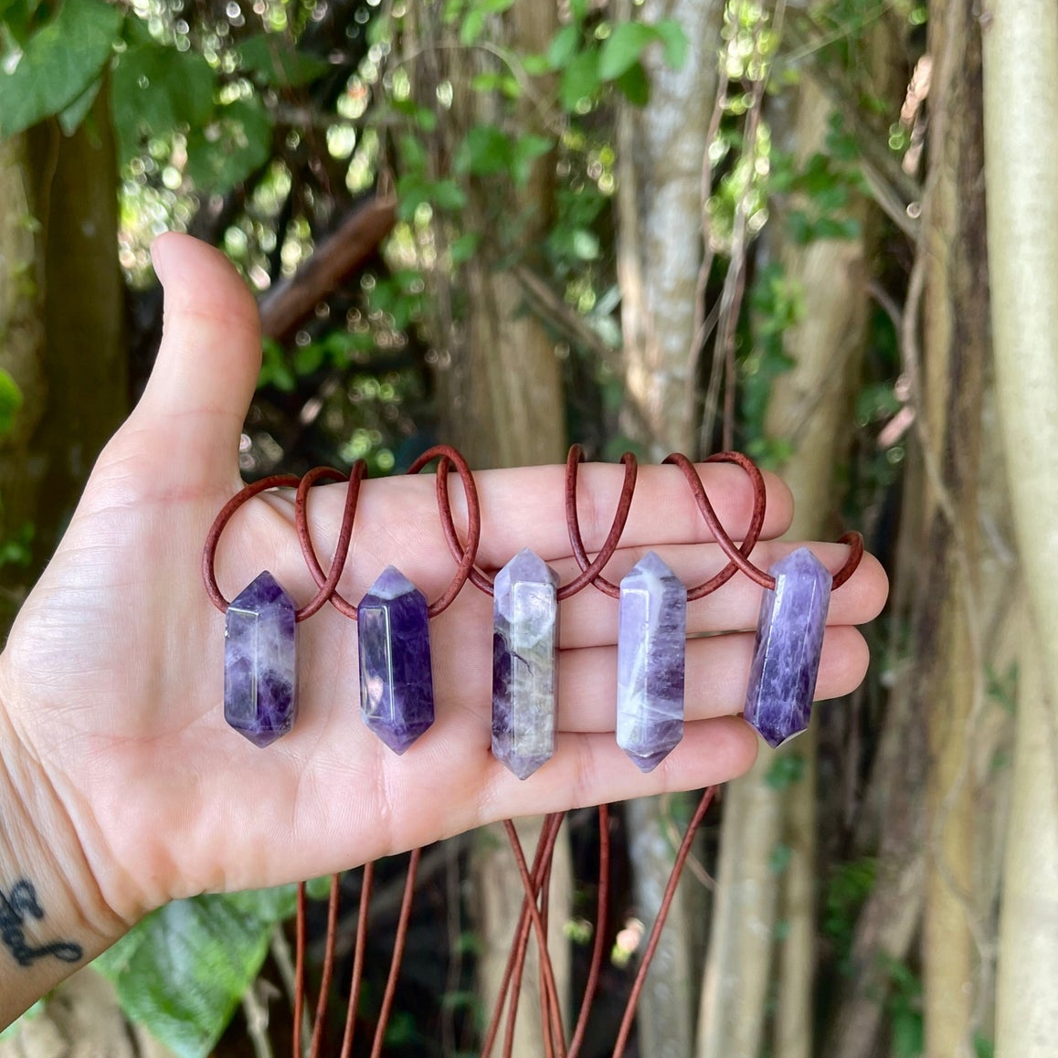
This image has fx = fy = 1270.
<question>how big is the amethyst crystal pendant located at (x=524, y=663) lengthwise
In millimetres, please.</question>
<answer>Approx. 46 millimeters</answer>
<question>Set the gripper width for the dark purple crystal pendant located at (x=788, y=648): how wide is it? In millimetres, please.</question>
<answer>Approx. 14 millimeters</answer>
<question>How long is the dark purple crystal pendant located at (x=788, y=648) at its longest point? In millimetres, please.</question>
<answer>Approx. 41 millimeters</answer>
